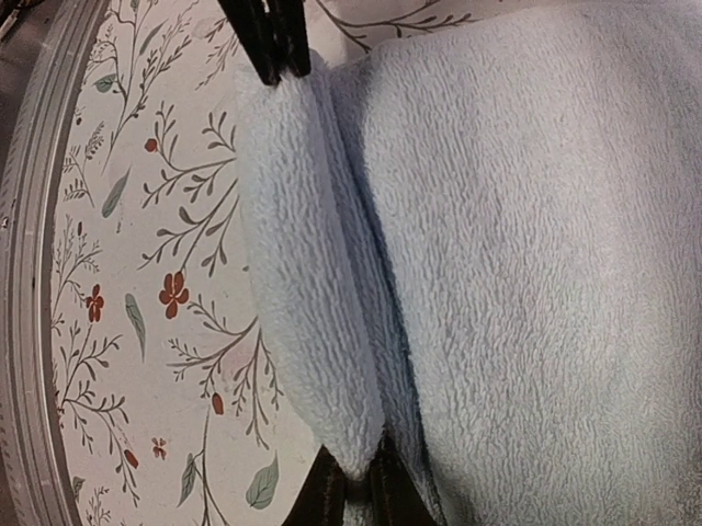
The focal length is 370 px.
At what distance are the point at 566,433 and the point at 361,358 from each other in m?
0.059

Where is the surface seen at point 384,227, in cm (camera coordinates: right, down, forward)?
(0.9, -0.9, 10.1)

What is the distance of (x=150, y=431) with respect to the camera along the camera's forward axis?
0.137 m

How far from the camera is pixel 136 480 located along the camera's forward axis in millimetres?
137

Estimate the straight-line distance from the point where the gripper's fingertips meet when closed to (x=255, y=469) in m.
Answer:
0.050

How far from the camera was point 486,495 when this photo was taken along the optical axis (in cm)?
8.4

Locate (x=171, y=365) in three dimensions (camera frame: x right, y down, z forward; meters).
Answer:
(-0.074, 0.043, 0.137)

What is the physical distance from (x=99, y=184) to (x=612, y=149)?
233 millimetres

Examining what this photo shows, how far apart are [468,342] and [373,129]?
0.066 meters

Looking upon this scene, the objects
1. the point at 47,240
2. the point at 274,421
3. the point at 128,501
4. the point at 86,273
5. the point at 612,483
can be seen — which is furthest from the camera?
the point at 47,240

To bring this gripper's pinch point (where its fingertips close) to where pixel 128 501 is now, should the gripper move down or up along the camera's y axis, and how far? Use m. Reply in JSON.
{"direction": "down", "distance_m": 0.069}

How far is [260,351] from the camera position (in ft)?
0.405

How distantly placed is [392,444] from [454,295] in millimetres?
41

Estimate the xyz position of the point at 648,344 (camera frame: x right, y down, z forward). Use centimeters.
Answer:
(7.8, 2.2, 7.6)

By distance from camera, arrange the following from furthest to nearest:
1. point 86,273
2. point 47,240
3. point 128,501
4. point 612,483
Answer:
point 47,240 → point 86,273 → point 128,501 → point 612,483

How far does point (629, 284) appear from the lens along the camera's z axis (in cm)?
8.1

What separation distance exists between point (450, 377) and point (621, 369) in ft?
0.155

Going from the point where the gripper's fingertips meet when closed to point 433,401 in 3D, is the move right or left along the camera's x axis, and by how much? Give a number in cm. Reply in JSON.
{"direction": "right", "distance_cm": 2.0}

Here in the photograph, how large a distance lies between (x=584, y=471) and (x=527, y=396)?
0.030m

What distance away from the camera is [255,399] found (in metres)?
0.122

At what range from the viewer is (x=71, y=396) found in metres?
0.161

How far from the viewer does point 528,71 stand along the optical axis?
95 millimetres

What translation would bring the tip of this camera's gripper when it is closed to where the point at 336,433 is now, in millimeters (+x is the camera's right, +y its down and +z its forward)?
(-5, -10, -9)

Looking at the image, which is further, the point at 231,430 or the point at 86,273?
the point at 86,273

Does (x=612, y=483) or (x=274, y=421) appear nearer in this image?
(x=612, y=483)

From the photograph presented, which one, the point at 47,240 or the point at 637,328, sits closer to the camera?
the point at 637,328

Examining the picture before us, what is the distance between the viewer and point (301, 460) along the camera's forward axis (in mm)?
113
